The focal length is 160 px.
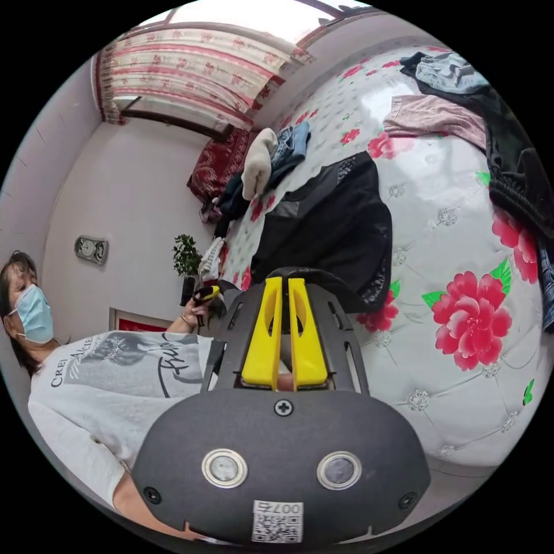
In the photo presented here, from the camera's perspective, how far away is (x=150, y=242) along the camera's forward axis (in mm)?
1490

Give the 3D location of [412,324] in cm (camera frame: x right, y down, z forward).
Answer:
(20.7, 6.5, 19.2)

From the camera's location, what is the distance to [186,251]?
1462mm

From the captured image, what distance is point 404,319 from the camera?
206 millimetres

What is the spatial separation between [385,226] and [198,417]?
34.4cm

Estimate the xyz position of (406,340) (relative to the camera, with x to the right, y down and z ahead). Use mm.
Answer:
(199, 89, 193)

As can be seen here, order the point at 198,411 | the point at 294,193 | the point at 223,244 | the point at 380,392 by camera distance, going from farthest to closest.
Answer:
1. the point at 223,244
2. the point at 294,193
3. the point at 380,392
4. the point at 198,411

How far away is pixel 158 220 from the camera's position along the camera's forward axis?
4.945ft

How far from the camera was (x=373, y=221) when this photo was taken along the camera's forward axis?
0.864 feet

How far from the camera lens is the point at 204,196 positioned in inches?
64.01

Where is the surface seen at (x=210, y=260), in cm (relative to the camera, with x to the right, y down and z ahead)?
(-52.4, -17.1, 118.7)

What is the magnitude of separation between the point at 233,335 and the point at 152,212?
7.101 ft

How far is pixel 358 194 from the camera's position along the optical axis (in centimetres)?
30.0

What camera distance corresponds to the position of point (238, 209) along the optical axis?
1080 mm

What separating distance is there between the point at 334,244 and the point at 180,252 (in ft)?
5.382

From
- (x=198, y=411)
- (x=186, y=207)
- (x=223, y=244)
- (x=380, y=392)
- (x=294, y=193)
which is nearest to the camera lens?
(x=198, y=411)

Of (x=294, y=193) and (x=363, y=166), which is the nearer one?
(x=363, y=166)

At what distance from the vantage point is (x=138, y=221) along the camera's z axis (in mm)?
1356

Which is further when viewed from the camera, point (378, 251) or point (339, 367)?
point (378, 251)

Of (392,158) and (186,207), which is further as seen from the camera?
(186,207)

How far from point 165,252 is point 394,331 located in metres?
2.116

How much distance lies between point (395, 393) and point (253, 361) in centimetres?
26.0

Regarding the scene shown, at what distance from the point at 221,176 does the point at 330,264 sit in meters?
1.694
